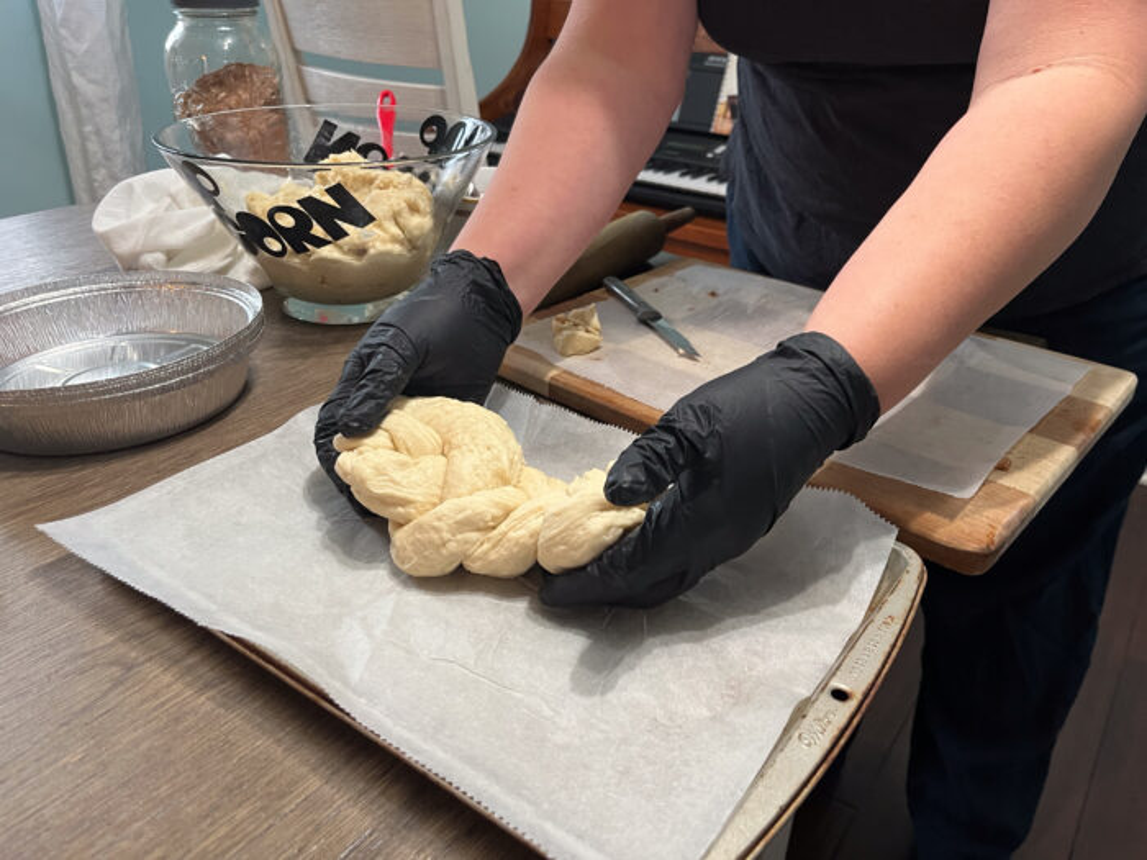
1. Does the glass mixing bowl have a width larger than 31 cm?
no
2. Need depth of the braided dough at (472, 495) from the camera.
I'd say 59.5 cm.
3. Before I pick it up, is the black nitrile glove at (721, 470) wider than 3.5 cm?
yes
4. What distance is the glass mixing bowl from the camera at?
It's 73.9 cm away.
5. distance from the white napkin at (169, 230) to the braided dough at (472, 495)?
Roughly 45.4 cm in a straight line.
